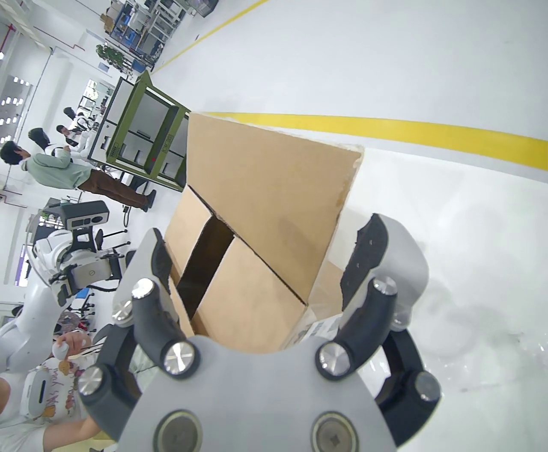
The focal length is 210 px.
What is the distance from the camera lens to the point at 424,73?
82.3 centimetres

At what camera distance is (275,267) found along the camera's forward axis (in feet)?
0.59

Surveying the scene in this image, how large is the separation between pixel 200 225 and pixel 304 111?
1250 millimetres

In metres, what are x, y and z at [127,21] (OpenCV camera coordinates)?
(-3.058, -4.550, 4.153)

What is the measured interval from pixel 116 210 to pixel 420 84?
4358mm

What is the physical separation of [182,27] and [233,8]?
250.0cm

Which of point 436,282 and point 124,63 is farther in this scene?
point 124,63

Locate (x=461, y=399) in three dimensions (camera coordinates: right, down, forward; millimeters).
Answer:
(209, 186, 181)

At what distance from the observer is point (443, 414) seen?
187 mm

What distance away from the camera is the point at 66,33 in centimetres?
420.3

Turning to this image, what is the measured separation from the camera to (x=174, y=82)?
3.37m

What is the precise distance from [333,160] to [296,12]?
7.483 ft

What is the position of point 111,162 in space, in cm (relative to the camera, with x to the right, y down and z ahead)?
(-115.5, -44.9, 150.7)

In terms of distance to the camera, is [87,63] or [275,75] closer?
[275,75]

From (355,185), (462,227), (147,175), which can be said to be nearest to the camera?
(462,227)

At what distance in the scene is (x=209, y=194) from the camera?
27.7cm

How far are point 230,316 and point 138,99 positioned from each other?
1.73m

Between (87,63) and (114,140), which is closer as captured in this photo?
(114,140)

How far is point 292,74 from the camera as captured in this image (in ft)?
4.68

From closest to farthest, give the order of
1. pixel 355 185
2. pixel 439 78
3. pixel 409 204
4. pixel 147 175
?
pixel 409 204, pixel 355 185, pixel 439 78, pixel 147 175

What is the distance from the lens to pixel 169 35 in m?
4.40

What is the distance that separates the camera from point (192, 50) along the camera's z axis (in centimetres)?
319.6

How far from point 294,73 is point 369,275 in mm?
1729
